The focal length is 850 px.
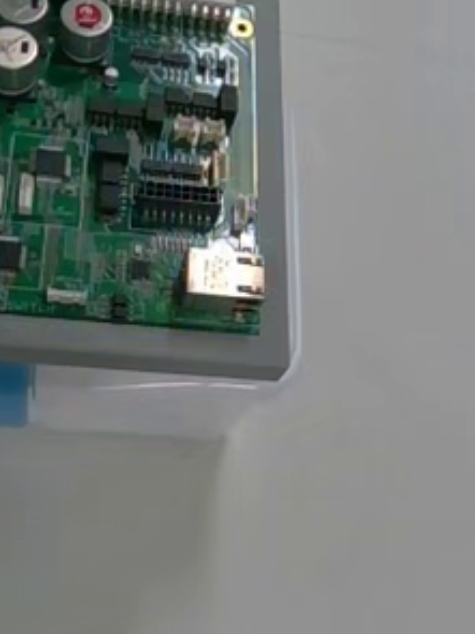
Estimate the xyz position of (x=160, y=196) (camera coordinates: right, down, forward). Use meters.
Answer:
(-0.025, -0.039, 0.274)

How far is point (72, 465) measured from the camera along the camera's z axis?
384 millimetres

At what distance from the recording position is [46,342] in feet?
0.84

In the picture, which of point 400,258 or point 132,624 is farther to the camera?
point 400,258

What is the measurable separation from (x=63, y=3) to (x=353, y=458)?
9.56 inches

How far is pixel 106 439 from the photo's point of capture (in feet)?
1.29

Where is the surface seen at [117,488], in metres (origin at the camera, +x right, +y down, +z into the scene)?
(-0.055, 0.078, 0.384)

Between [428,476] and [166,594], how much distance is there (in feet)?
0.46

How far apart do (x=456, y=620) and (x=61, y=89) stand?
288 mm

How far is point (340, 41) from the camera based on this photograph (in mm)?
527

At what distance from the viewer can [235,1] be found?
0.32 metres

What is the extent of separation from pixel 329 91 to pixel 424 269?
0.12 meters

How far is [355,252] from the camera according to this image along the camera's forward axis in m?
0.46

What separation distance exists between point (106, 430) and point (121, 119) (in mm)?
160

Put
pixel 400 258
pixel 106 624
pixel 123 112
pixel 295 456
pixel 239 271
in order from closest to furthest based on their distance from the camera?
pixel 239 271
pixel 123 112
pixel 106 624
pixel 295 456
pixel 400 258

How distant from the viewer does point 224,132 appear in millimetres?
295

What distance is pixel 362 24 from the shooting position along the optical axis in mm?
537

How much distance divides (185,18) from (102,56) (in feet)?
0.12

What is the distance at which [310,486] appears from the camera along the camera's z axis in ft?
1.32

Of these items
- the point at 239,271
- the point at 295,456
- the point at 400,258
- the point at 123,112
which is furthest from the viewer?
the point at 400,258

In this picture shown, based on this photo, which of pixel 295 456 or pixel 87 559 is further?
pixel 295 456

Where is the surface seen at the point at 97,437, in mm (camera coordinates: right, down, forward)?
(-65, 56, 392)

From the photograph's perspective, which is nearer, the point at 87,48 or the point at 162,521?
the point at 87,48
